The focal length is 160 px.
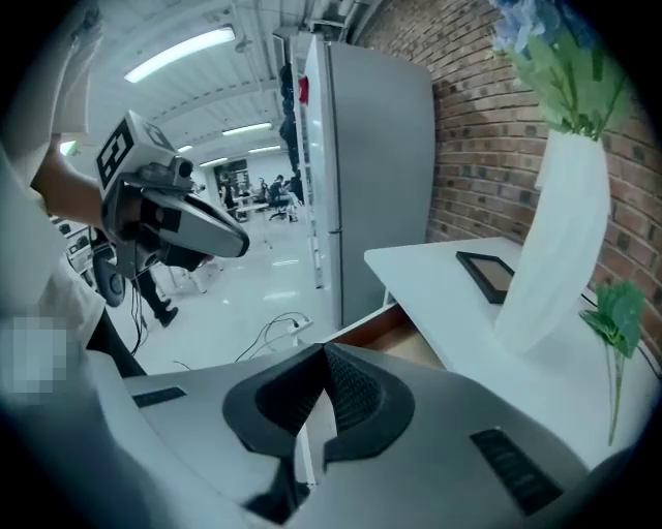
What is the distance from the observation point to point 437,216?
74.2cm

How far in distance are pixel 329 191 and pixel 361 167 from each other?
0.164 metres

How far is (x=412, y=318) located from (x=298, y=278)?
4.752ft

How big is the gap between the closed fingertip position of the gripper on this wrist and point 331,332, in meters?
0.975

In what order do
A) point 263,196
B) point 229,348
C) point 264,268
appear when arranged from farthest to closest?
point 263,196 → point 264,268 → point 229,348

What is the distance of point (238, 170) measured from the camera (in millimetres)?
3602

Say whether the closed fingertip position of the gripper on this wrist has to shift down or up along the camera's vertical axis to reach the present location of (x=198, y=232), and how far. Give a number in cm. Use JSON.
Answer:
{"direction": "up", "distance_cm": 8.0}

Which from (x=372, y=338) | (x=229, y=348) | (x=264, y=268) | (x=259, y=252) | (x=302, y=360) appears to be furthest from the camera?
(x=259, y=252)

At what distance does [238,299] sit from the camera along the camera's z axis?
130.7cm

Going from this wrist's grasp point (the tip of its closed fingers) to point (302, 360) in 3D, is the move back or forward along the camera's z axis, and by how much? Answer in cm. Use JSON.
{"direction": "back", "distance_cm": 1.9}

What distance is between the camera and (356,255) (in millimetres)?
750

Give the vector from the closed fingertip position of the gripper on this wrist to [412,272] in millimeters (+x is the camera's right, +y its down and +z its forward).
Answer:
(157, -40, 160)

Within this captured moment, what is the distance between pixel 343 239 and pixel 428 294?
1.692 ft

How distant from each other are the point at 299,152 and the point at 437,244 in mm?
1010

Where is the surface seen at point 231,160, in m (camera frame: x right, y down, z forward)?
(-2.740, -2.900, 3.424)

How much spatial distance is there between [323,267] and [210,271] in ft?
5.438

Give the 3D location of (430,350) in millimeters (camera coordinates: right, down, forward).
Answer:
(252, 215, 324)

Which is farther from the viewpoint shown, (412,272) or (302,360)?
(412,272)

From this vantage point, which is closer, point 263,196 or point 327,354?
point 327,354

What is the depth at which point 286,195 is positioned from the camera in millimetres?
3957

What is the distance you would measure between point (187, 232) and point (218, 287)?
174.1cm

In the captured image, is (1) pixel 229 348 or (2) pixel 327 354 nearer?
(2) pixel 327 354

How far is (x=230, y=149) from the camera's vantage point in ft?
10.699

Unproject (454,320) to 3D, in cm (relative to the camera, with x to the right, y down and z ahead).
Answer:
(15.9, 7.1, 16.3)

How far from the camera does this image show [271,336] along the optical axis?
978 mm

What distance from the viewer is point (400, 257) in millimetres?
315

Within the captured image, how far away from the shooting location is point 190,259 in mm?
136
